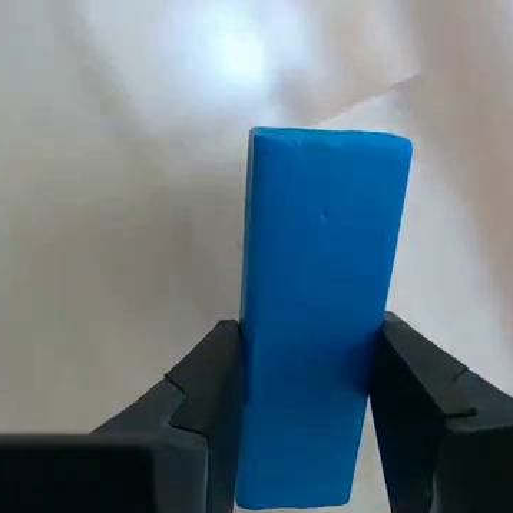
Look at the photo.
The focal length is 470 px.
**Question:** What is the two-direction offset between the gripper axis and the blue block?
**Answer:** 0.5 centimeters to the right / 1.6 centimeters up

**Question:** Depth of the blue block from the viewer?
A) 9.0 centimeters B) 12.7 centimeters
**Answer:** A)

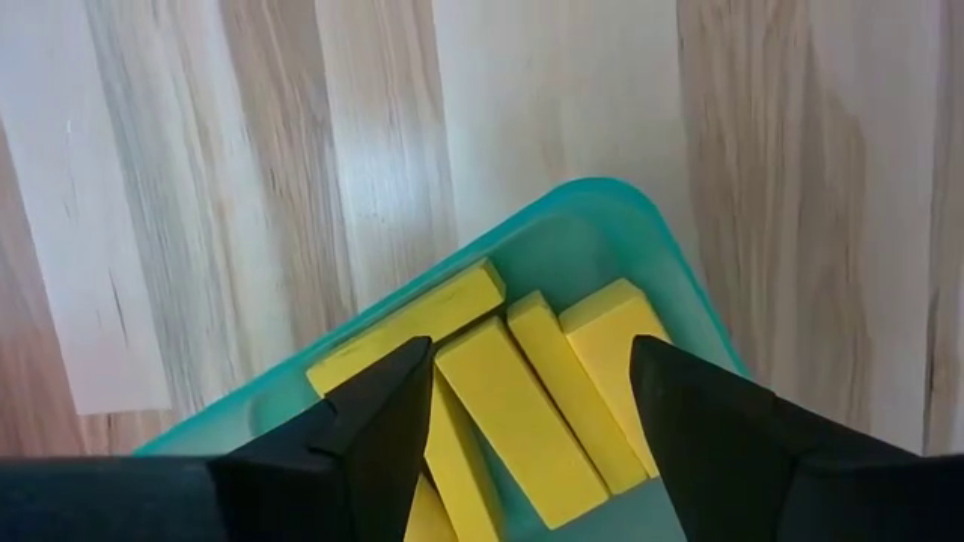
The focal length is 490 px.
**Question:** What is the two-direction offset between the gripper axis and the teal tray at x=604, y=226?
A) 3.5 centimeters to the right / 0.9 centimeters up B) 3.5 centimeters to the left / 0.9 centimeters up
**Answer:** A)

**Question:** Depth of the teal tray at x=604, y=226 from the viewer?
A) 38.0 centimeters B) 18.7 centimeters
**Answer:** B)

